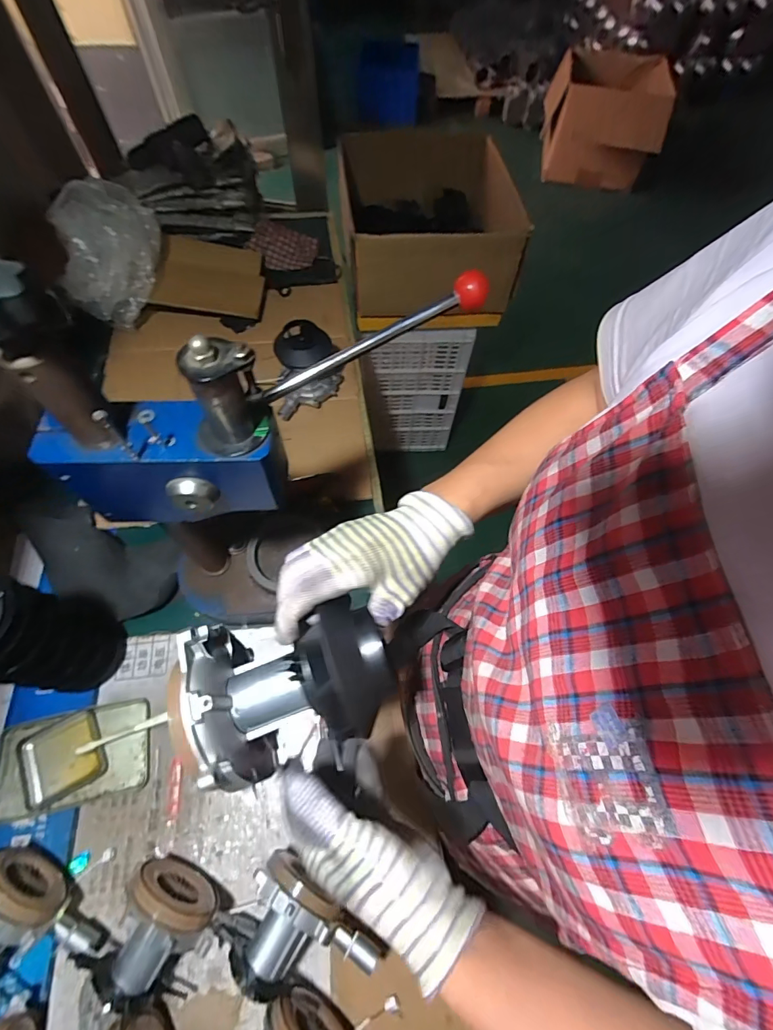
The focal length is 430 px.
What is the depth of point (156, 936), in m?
0.417
